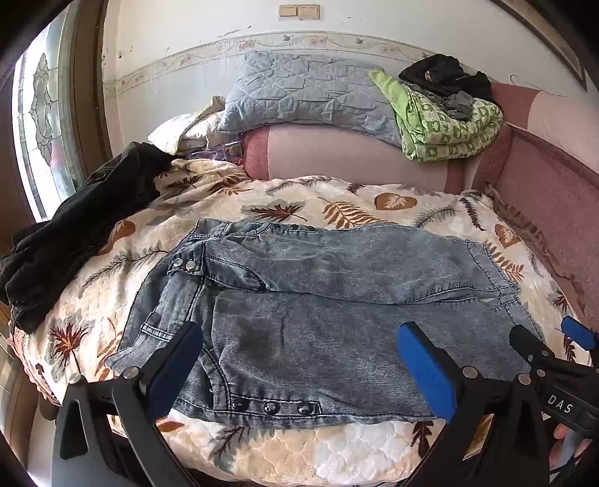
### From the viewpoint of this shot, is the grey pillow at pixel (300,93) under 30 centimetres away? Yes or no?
no

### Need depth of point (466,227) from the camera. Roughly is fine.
about 47 centimetres

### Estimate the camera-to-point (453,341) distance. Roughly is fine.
about 23 centimetres

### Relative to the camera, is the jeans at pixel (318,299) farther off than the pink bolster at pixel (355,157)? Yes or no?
no

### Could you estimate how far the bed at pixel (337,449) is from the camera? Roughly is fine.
about 16 centimetres

